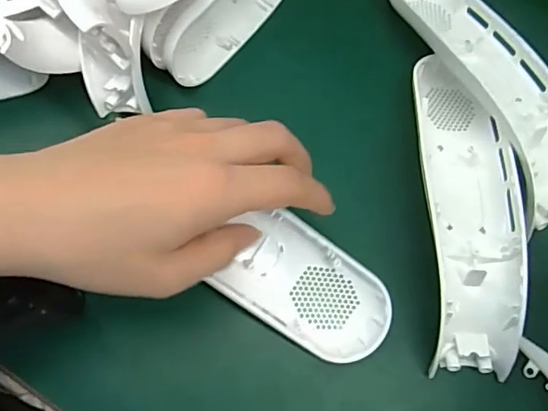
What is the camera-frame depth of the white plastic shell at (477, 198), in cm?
30.8
